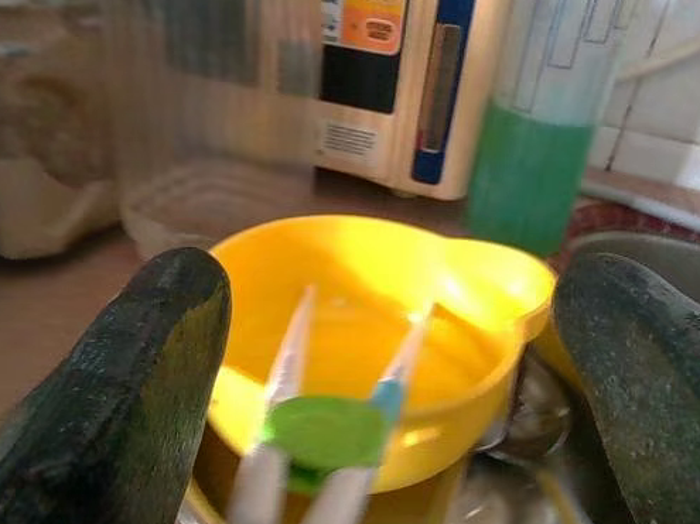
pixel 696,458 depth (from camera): 0.064 m.
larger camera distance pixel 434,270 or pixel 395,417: Pixel 434,270.
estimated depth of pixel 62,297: 0.246 m.
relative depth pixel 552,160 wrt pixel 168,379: 0.215 m.
